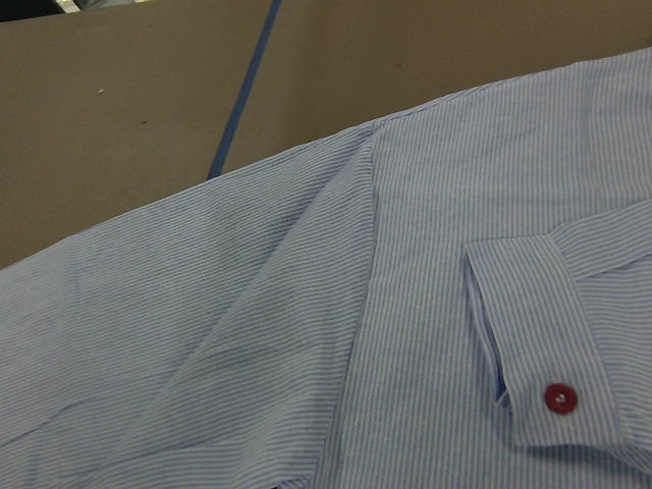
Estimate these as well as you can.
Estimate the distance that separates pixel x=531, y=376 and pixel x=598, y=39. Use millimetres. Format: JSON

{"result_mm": 224}

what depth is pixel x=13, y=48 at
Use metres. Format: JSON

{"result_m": 0.516}

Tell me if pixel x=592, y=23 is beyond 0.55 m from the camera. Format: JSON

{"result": false}

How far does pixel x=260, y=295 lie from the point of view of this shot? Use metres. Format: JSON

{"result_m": 0.275}

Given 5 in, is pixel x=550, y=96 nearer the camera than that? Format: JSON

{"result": false}

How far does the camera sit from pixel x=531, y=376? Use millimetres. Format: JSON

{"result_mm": 218}

